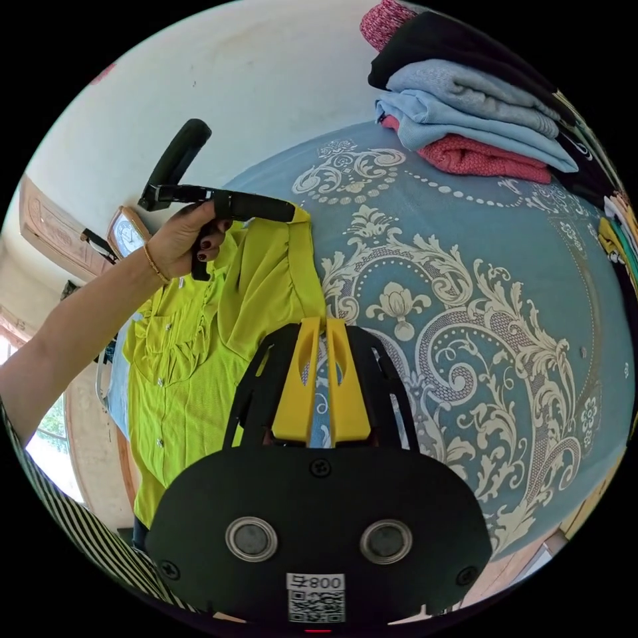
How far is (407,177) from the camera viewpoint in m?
0.22

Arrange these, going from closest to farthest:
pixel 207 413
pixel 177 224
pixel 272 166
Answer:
pixel 177 224 → pixel 207 413 → pixel 272 166

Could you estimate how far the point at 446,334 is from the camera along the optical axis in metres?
0.14

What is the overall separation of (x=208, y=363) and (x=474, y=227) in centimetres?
40.2

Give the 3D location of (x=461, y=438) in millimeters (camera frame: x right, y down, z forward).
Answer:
(114, 94, 107)

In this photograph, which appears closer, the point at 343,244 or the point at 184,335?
the point at 343,244

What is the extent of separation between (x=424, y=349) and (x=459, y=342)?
1.31 inches

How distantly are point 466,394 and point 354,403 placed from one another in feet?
0.39

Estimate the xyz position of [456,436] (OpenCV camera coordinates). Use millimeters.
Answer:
(109, 92, 110)

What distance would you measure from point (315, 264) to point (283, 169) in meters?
0.38

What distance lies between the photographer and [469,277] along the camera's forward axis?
0.480ft

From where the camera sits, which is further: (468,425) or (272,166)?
(272,166)

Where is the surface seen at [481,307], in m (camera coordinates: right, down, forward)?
(0.148, -0.014, 0.133)

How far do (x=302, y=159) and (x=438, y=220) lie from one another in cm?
40.6

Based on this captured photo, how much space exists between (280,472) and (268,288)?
0.669ft

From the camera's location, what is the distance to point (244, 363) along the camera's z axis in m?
0.22

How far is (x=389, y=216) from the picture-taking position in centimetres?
20.9

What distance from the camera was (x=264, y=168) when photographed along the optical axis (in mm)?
446

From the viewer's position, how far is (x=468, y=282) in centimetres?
14.5

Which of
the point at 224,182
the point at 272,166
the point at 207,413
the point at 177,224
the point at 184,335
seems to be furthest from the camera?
the point at 224,182

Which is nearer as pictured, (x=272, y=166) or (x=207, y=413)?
(x=207, y=413)

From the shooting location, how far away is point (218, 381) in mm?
228

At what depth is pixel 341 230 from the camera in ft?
0.76
